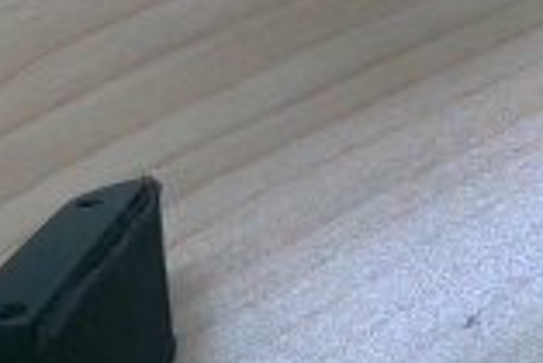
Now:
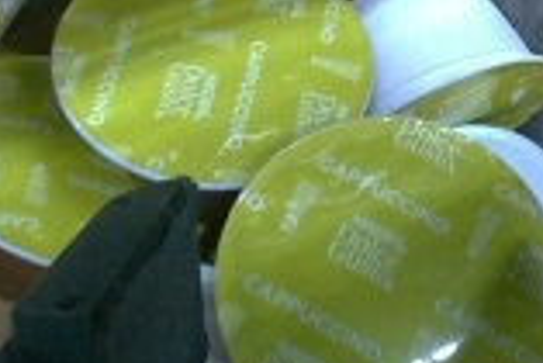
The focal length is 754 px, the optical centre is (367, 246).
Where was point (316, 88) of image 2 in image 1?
out of view
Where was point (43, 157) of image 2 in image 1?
out of view
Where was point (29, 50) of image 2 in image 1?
out of view
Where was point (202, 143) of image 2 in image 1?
out of view
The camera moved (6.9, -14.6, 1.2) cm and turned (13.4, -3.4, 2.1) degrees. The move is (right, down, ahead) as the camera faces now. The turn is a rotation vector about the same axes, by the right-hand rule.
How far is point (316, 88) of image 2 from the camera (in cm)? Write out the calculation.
Same point in image 1: out of view, so can't triangulate
Depth ≈ 12.4 cm
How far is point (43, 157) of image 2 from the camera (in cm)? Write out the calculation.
Same point in image 1: out of view, so can't triangulate
Depth ≈ 13.4 cm
